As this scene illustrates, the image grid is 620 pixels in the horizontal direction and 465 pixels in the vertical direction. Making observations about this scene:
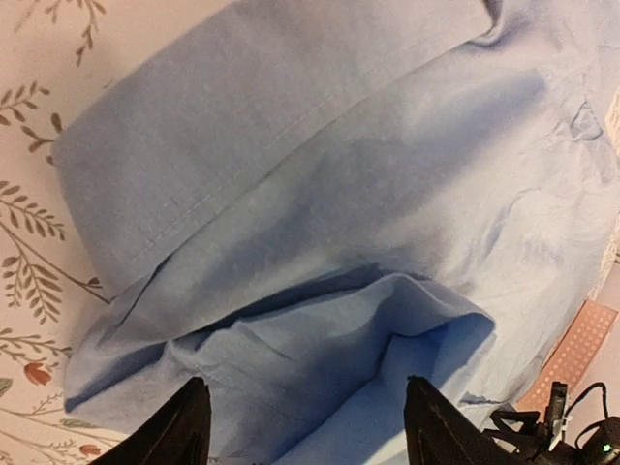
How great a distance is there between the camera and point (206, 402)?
0.299 feet

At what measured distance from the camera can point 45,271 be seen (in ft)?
0.277

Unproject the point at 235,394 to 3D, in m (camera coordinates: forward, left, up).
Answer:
(0.137, 0.033, -0.077)

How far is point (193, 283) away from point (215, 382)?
0.054m

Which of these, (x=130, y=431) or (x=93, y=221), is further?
(x=130, y=431)

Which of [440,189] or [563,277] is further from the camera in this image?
[563,277]

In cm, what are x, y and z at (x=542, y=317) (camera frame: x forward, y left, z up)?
(34.0, -30.2, -11.4)

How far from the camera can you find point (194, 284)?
0.335ft

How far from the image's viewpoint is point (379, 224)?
137 millimetres

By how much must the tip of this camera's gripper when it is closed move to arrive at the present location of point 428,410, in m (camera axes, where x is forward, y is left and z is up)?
(-0.020, -0.032, 0.004)

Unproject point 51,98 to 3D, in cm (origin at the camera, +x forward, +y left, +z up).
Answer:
(7.0, 7.3, 3.7)

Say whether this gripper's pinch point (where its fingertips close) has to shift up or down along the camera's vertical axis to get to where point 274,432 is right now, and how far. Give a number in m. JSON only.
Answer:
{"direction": "down", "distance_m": 0.054}

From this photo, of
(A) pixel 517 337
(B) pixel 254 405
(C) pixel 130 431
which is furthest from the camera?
(A) pixel 517 337

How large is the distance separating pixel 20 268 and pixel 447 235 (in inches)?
7.34

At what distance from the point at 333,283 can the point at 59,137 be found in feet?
0.372

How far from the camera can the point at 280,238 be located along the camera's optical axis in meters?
0.113

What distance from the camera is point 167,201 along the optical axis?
0.093 m

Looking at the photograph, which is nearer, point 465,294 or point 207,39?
point 207,39

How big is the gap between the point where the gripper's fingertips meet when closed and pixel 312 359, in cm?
4.8

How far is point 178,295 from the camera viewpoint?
0.101 m

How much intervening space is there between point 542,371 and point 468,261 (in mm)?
551

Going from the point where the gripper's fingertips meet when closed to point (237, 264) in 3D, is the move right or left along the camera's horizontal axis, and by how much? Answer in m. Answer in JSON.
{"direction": "left", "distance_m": 0.023}

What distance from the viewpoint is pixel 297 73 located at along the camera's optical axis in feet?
0.324

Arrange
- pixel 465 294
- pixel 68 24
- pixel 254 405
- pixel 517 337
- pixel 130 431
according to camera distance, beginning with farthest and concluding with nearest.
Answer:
1. pixel 517 337
2. pixel 465 294
3. pixel 254 405
4. pixel 130 431
5. pixel 68 24

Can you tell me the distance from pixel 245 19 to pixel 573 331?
2.438ft

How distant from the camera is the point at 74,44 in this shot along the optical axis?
0.221ft

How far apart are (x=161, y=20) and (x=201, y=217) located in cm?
6.2
